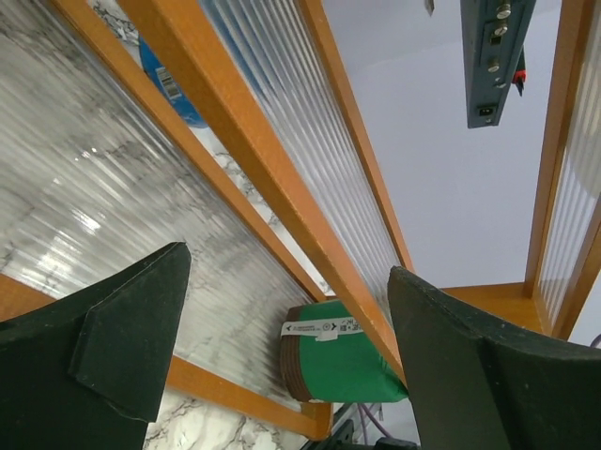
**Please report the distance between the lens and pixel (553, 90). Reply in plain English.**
The camera sees pixel (553, 90) at a depth of 24 cm.

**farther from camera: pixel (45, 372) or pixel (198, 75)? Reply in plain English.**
Between pixel (45, 372) and pixel (198, 75), the object deeper in the scene is pixel (198, 75).

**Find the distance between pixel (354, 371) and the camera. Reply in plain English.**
Pixel (354, 371) is at a depth of 37 cm.

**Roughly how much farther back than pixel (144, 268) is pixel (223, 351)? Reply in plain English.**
Depth-wise, pixel (223, 351) exceeds pixel (144, 268) by 23 cm.

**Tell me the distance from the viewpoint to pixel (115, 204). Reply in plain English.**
The image puts pixel (115, 204) at a depth of 25 cm.

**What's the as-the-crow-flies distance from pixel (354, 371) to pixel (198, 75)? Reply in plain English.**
The distance of pixel (354, 371) from pixel (198, 75) is about 34 cm.

